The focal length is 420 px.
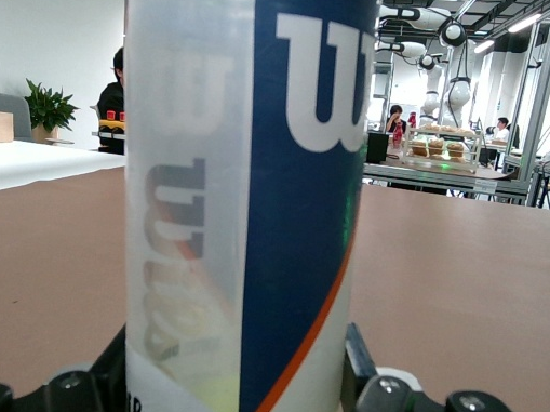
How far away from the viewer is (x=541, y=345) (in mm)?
364

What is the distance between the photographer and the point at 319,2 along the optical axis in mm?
84

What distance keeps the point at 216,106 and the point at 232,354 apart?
54mm

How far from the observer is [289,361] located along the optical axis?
99mm

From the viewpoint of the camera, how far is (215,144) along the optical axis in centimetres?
8.6

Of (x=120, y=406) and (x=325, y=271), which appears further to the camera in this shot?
(x=120, y=406)

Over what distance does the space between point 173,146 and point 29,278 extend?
1.206 feet

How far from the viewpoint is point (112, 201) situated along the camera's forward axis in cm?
69.1

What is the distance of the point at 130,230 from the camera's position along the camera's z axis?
0.101 metres

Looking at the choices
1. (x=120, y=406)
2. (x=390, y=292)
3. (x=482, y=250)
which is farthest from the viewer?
(x=482, y=250)

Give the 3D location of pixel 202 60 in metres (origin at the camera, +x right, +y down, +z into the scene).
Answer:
(-0.014, -0.029, 0.083)

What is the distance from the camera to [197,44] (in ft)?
0.270

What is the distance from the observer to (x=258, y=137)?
0.085 metres

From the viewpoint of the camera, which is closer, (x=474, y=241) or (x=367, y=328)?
(x=367, y=328)

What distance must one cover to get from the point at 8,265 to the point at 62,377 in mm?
359

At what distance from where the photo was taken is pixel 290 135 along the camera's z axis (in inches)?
3.43

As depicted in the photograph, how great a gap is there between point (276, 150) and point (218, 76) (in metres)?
0.019

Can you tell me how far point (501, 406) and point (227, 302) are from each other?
74 mm

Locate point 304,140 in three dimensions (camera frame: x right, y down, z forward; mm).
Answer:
(6, -14, 89)

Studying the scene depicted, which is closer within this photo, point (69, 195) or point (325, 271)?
point (325, 271)

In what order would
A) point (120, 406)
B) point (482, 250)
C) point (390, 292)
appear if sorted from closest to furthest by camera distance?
point (120, 406) → point (390, 292) → point (482, 250)

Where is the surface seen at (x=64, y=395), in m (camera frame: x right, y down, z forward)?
(-0.054, 0.048, 0.106)

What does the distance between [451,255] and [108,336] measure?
470 mm
